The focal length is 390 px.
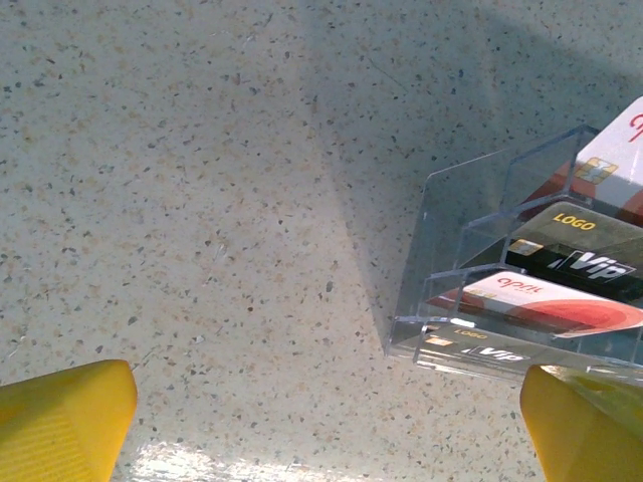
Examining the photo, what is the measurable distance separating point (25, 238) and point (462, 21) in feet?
0.82

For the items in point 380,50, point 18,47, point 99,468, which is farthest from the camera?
point 380,50

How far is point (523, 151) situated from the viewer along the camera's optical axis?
0.23 metres

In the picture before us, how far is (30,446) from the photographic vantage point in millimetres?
63

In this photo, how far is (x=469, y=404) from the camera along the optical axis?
0.726ft

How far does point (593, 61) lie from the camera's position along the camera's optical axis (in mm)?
243

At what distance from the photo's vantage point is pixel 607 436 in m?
0.07

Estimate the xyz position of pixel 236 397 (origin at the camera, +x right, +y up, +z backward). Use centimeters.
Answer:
(-4.2, -7.7, -19.1)

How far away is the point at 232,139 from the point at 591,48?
9.07 inches

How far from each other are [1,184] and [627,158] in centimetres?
24.3

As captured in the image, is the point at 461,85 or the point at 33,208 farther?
the point at 461,85

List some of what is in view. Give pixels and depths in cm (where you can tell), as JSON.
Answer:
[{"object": "clear tiered stand", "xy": [452, 231]}, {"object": "credit cards", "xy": [563, 271], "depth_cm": 15.9}]

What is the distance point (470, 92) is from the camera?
0.730 feet

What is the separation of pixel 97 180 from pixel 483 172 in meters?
0.20

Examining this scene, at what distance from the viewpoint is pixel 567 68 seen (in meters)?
0.24

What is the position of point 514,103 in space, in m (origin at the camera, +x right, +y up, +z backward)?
(0.114, 0.081, -0.230)

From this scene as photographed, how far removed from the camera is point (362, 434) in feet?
0.68
